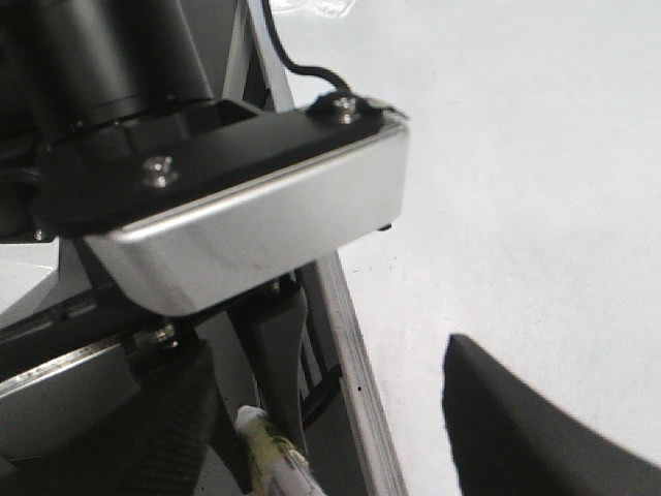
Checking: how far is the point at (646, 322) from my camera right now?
About 27.3 cm
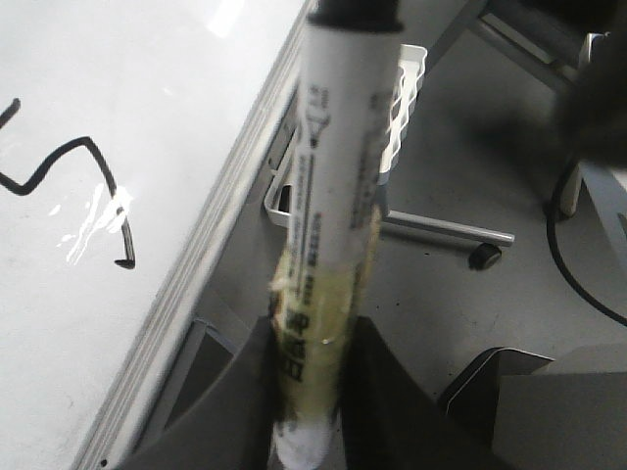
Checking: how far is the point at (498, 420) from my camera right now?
About 90.2 cm
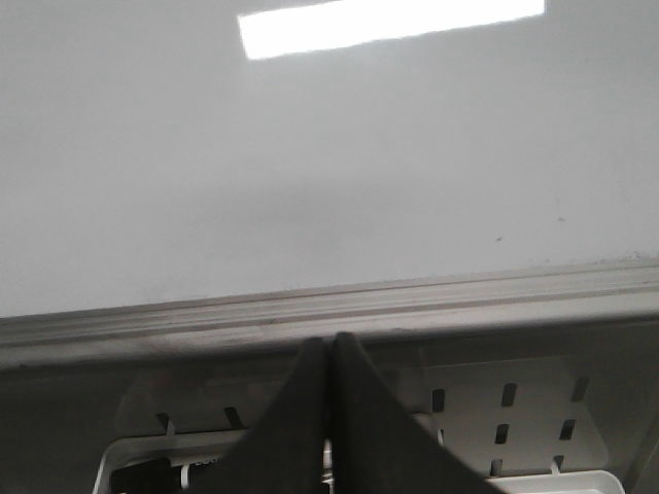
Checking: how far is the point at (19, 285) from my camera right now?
About 19.3 cm
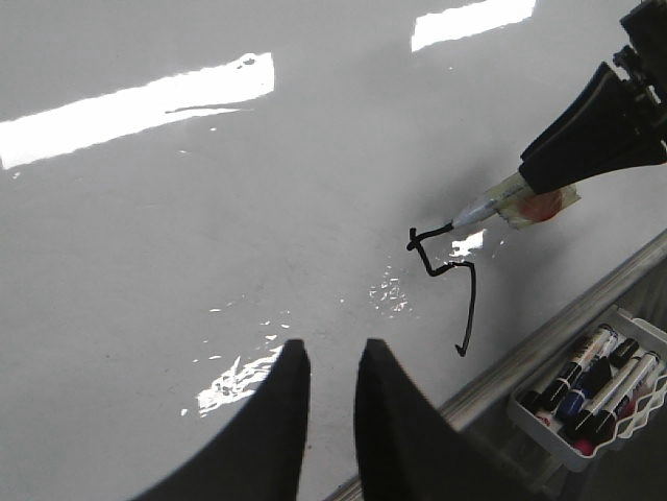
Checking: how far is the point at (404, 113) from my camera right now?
About 33.8 cm
